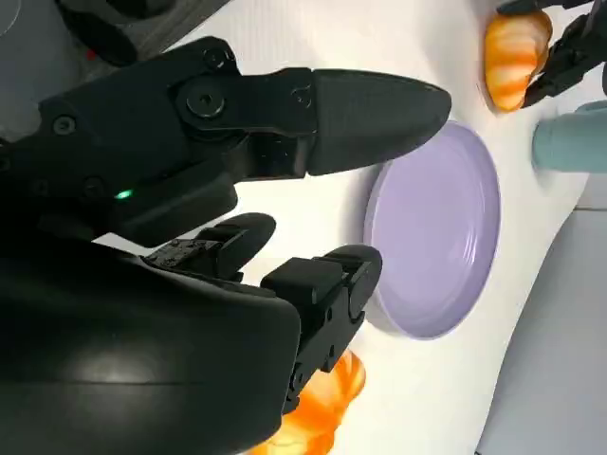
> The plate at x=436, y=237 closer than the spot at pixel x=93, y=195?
no
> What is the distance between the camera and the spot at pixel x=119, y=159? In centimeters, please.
7.0
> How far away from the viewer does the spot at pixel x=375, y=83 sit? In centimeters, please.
8.8
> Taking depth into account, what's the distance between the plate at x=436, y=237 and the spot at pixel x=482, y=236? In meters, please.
0.073
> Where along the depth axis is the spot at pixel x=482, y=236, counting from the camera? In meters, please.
0.405
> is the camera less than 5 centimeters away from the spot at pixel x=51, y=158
no
